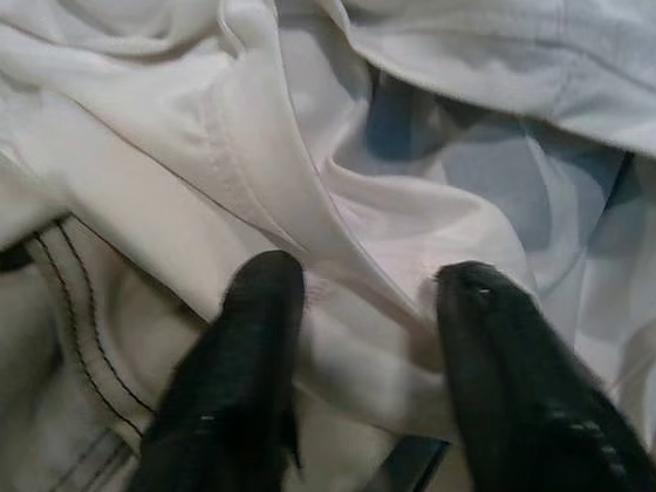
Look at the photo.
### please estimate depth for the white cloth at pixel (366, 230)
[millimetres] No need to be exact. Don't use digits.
one hundred eighteen millimetres

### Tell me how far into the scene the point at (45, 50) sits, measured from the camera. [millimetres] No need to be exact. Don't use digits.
one hundred forty-three millimetres

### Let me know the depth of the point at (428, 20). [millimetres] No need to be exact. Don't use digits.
one hundred five millimetres

